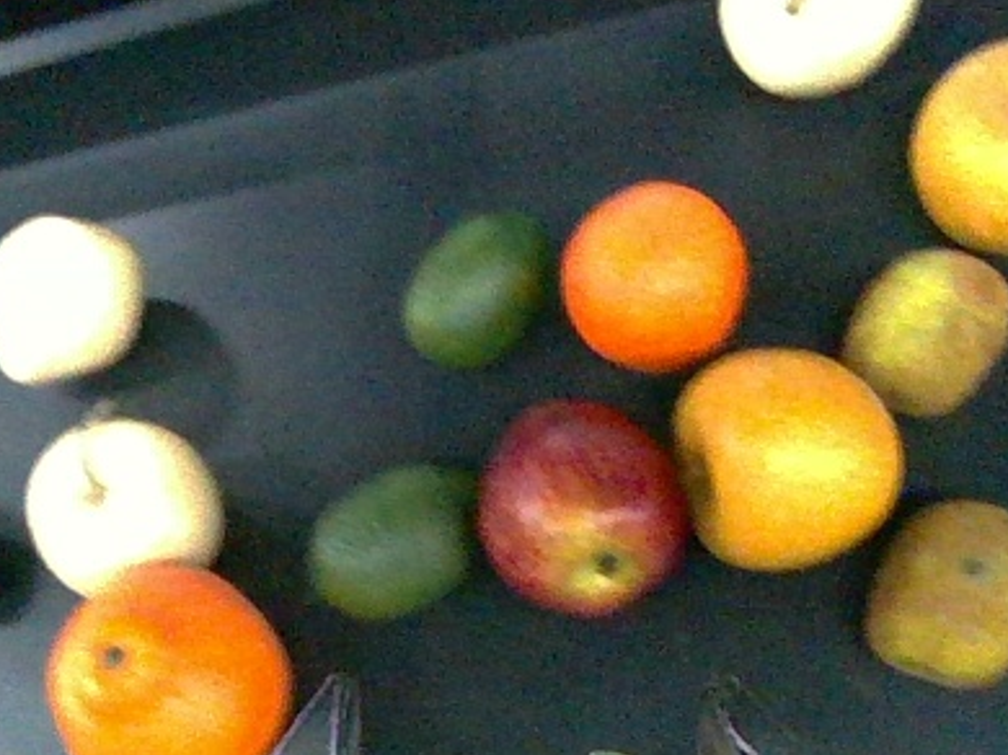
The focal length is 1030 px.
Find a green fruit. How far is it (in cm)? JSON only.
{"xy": [476, 293], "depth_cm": 44.7}
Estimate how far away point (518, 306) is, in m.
0.45
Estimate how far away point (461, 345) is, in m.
0.46
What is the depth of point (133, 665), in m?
0.37
